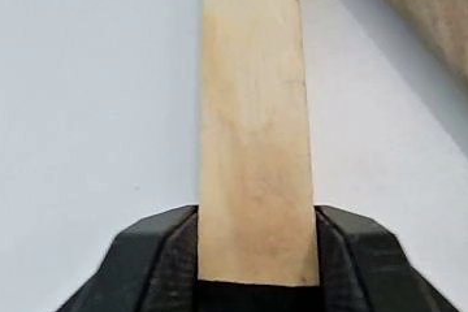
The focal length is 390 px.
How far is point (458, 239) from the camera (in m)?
0.099
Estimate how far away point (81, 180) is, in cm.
10.9
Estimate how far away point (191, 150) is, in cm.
11.0
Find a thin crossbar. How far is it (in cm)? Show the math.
Location: (251, 83)
Edge pixels: (202, 129), (308, 129)
Apparent size = 308 - 202 = 106 px
Real size: about 2.6 cm
Distance = focal length * real size / apparent size = 390 * 2.6 / 106 = 9.6 cm
